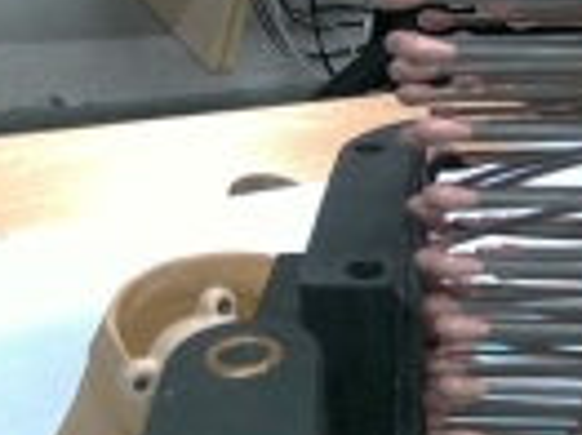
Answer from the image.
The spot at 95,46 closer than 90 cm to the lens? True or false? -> false
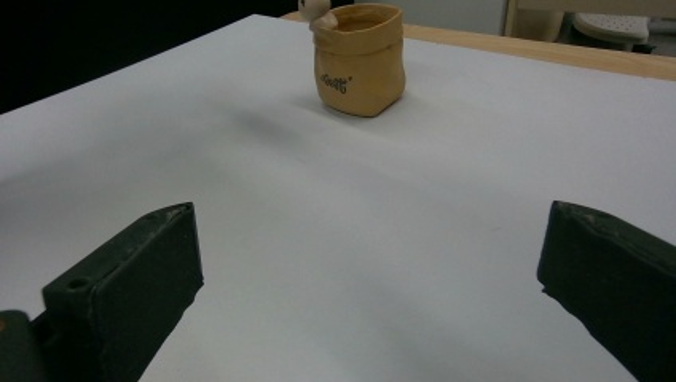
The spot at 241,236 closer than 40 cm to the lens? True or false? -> true
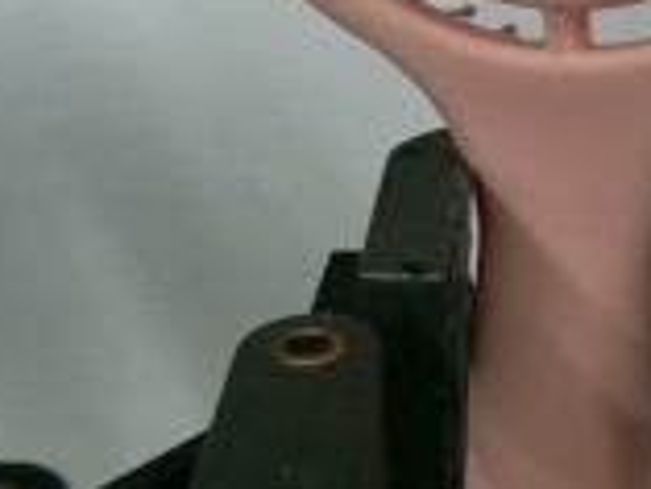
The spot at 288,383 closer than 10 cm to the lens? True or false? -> true
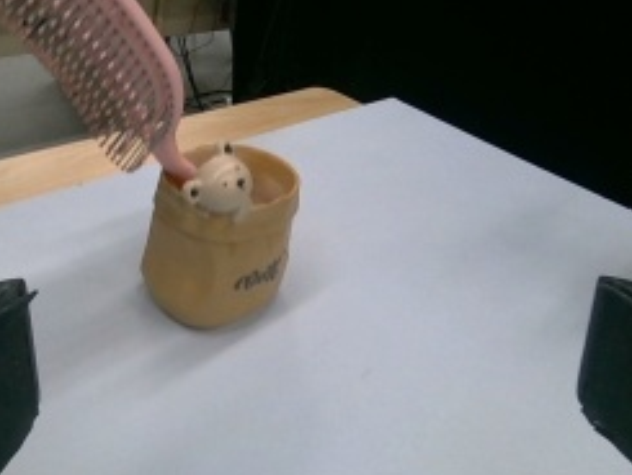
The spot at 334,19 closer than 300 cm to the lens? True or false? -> true
